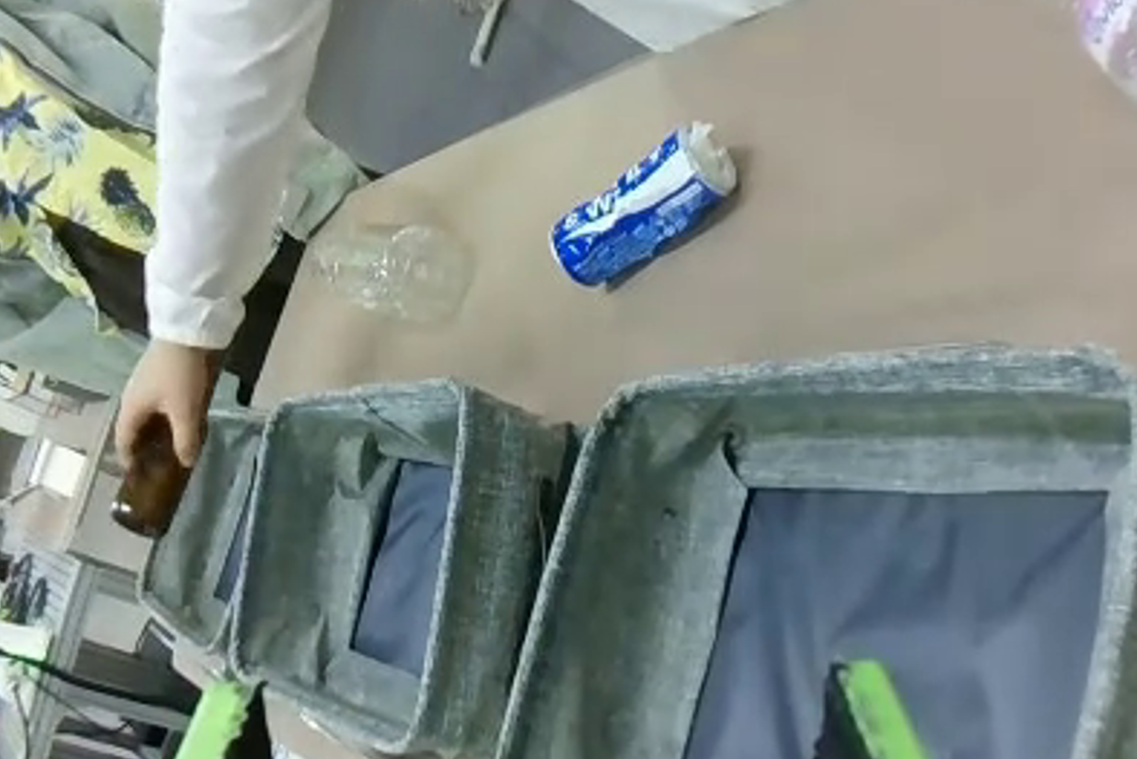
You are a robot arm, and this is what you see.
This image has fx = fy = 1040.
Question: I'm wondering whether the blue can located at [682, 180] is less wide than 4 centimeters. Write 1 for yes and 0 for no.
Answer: 0

